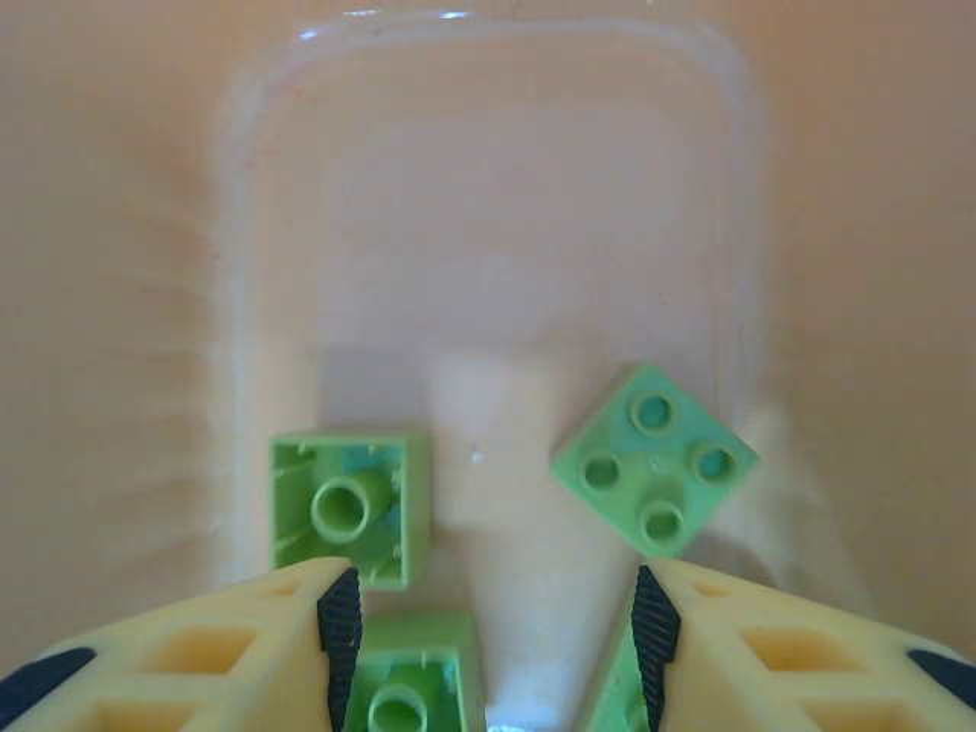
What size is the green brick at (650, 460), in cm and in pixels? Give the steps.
Real span ≈ 3.2 cm
Edge pixels: (594, 410), (709, 513)
Apparent span = √((709 − 594)² + (513 − 410)²) = 154 px
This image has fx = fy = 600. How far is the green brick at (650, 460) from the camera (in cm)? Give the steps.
Distance = focal length × real span / apparent span = 600 × 3.2 / 154 = 12.5 cm
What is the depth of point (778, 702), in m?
0.06
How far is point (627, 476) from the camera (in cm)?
12.6
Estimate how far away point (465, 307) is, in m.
0.15
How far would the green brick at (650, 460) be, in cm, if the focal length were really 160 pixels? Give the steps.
Distance = focal length × real span / apparent span = 160 × 3.2 / 154 = 3.3 cm
